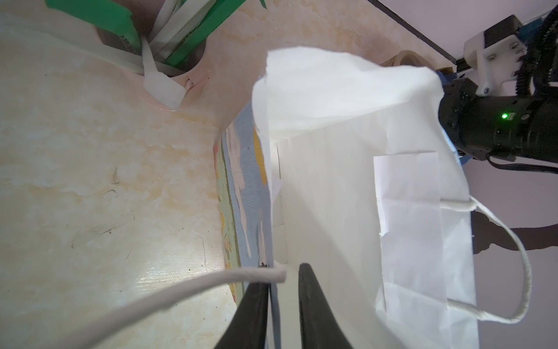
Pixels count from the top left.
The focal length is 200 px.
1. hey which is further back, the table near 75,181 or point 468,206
The table near 75,181.
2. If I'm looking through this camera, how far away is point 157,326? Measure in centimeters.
Approximately 27.7 centimeters.
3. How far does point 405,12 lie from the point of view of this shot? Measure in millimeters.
Approximately 526 millimeters.
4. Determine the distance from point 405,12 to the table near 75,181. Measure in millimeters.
Approximately 771 millimeters.
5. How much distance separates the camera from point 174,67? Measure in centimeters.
Approximately 23.1 centimeters.
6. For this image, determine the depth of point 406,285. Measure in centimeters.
Approximately 15.6 centimeters.
